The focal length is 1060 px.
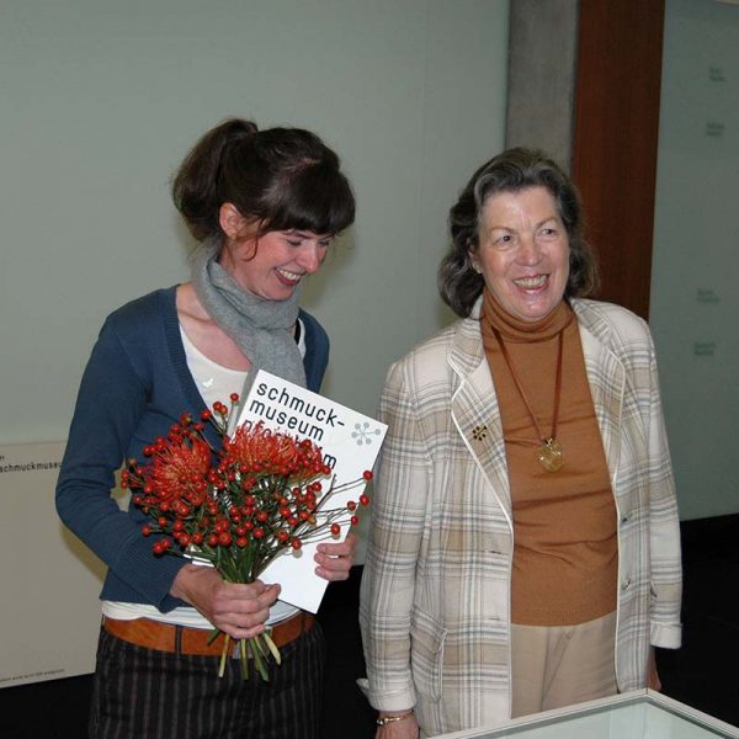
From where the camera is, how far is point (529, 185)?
210 cm

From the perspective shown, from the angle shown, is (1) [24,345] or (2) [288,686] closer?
(2) [288,686]

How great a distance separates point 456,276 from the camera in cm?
225

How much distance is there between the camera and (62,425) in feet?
13.9

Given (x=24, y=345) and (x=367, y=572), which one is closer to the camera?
(x=367, y=572)

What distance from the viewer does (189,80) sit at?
4.31 metres

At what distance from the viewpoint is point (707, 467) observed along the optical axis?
603cm

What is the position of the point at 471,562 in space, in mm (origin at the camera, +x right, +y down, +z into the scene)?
(190, 360, 1979)

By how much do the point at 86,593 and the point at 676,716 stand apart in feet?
10.1

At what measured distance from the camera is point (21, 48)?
3.95 m

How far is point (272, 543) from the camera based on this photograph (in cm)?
162

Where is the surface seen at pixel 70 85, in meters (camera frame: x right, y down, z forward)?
(-1.15, -1.09, 4.07)

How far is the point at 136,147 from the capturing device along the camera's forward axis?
13.9ft

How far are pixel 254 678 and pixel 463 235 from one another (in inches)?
38.4

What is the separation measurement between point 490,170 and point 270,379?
686mm

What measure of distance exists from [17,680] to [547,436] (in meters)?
2.88

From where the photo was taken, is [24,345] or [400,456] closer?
[400,456]

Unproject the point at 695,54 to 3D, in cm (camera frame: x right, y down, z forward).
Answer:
(171, -165, 556)

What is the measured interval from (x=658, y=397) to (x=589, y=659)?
558 millimetres

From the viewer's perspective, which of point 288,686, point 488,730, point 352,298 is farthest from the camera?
point 352,298

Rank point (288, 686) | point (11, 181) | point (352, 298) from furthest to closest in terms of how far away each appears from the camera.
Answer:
point (352, 298) > point (11, 181) > point (288, 686)

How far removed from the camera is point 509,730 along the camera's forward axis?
1.54 m

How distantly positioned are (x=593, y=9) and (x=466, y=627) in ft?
12.1
